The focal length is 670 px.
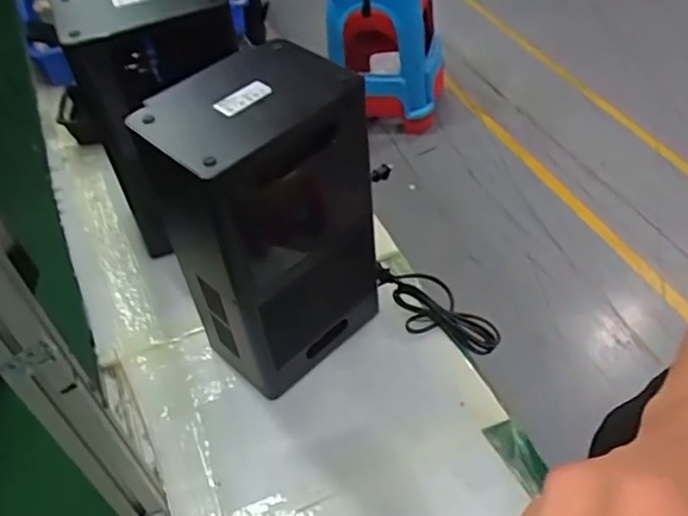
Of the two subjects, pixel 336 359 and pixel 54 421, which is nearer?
pixel 54 421

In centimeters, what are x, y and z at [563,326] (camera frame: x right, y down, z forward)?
(58.2, 18.1, 178.5)

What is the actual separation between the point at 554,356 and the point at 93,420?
4.501 feet

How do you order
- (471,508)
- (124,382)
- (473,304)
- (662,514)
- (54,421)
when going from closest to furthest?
(662,514) < (54,421) < (471,508) < (124,382) < (473,304)

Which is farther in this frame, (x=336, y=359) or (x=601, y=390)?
(x=601, y=390)

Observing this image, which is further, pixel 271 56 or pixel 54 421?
pixel 271 56

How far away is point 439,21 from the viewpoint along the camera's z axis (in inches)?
87.78

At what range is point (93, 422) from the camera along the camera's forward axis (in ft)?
1.863

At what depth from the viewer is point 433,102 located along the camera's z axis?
7.731 feet

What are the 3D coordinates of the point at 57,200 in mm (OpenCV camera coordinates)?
(-463, -93, 1088)

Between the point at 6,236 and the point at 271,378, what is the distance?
1.446 feet

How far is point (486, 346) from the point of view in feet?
2.806

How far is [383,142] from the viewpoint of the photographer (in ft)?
7.451

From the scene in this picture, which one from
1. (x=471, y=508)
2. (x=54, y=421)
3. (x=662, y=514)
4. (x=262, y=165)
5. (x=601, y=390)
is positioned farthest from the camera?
(x=601, y=390)

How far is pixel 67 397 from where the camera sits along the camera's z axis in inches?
20.87

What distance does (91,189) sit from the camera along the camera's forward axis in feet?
3.553

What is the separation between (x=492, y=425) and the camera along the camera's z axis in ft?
2.537

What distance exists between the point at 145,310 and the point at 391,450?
15.08 inches

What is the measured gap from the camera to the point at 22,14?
4.321ft

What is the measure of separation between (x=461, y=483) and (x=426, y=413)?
3.73 inches

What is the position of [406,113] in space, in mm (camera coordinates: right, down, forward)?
(218, -503, 2343)

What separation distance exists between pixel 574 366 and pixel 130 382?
1.209 meters

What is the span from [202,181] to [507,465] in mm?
450
